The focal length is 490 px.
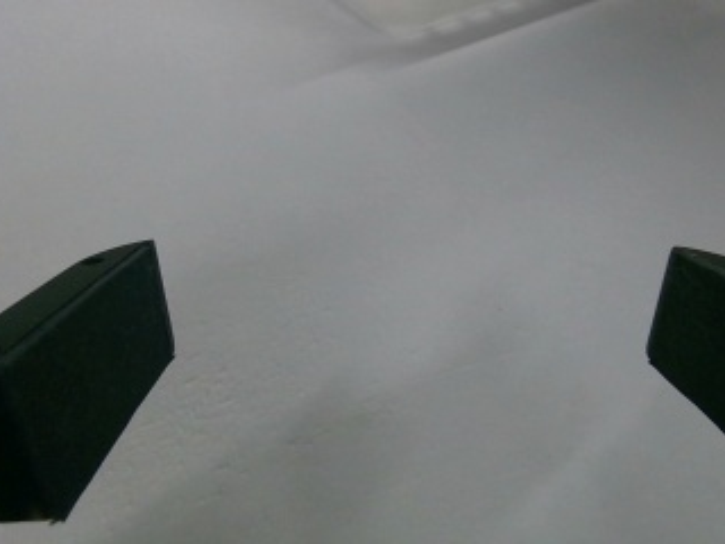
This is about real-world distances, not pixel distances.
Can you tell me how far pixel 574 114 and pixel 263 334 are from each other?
18.1 cm

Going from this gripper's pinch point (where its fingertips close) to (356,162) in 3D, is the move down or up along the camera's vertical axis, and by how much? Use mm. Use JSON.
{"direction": "up", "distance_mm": 47}

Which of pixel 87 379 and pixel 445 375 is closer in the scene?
pixel 87 379

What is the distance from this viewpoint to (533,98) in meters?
0.239

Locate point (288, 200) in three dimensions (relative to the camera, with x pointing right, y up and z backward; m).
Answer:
(-0.028, 0.027, -0.189)

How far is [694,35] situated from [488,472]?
0.299 metres

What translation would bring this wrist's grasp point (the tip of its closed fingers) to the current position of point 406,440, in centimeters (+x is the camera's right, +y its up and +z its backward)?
(-0.1, -4.6, -2.7)

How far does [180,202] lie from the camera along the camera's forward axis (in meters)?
0.185

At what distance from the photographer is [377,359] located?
0.153m

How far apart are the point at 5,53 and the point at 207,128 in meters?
0.112

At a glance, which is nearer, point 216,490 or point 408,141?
point 216,490

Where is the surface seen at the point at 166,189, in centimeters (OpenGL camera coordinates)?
(-7.5, 3.1, -18.9)

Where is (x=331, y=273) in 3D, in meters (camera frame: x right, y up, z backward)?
(-0.010, 0.000, -0.171)

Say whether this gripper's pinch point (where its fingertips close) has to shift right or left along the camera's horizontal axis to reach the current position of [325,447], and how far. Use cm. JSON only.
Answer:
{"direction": "left", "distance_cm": 2.3}

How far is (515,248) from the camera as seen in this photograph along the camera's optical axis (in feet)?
0.598

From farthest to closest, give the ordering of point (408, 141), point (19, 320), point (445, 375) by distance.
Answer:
point (408, 141) → point (445, 375) → point (19, 320)

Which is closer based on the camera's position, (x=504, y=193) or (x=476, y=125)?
(x=504, y=193)

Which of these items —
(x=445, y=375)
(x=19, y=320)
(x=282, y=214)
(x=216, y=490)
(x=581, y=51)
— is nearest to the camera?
(x=19, y=320)

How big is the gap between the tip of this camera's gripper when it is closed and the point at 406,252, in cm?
6.7

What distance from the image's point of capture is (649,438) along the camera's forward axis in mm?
142

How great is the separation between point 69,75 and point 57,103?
20 millimetres

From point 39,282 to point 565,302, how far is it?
0.577ft

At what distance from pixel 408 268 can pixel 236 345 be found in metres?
0.064

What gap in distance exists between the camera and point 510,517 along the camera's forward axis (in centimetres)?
12.8

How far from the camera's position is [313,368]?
150mm

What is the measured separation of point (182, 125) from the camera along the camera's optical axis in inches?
8.30

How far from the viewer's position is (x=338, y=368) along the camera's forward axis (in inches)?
5.92
